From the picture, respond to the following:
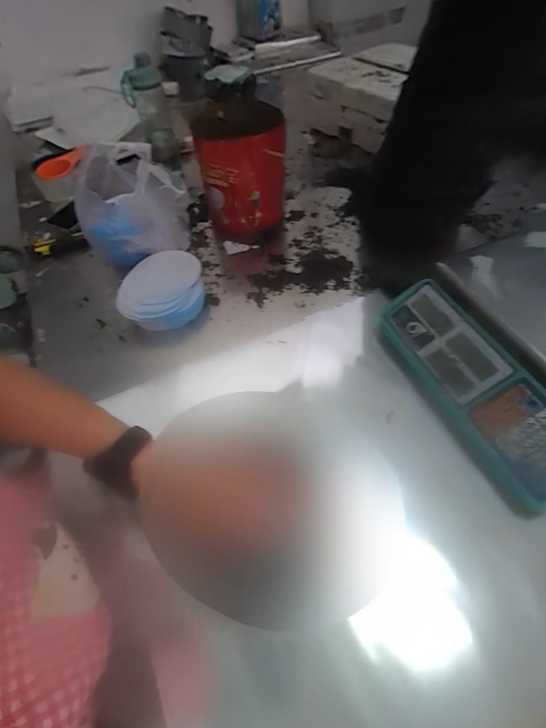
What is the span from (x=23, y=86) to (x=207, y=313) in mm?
1136

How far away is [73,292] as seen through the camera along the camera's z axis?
27.63 inches

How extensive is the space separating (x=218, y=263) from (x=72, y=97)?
86.2cm

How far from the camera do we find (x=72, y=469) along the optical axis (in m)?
0.465

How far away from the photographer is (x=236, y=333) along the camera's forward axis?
0.630 metres

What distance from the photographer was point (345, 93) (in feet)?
2.729

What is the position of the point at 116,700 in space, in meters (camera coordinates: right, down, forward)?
(-0.155, 0.334, 0.380)

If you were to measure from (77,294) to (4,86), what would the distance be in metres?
1.007

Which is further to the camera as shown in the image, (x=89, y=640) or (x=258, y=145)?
(x=258, y=145)

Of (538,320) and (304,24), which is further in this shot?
(304,24)

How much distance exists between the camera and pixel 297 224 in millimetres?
783

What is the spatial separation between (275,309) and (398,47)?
0.817 metres

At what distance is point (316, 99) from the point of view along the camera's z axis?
0.933 metres

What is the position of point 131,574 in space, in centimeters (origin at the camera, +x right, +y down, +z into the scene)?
(-16.5, 24.6, 44.7)

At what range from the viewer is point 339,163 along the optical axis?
2.972 feet

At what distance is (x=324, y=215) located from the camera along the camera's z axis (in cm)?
79.5

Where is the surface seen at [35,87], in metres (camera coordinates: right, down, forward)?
(-0.720, -0.837, 1.159)

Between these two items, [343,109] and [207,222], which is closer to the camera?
[207,222]

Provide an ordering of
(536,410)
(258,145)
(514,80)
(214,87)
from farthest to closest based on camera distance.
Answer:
(214,87) → (514,80) → (258,145) → (536,410)

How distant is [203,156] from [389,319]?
1.436ft

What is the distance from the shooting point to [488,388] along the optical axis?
476 millimetres

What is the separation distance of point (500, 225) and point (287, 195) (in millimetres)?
439

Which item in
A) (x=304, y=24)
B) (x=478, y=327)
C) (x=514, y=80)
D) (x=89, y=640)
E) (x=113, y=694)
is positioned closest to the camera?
(x=89, y=640)
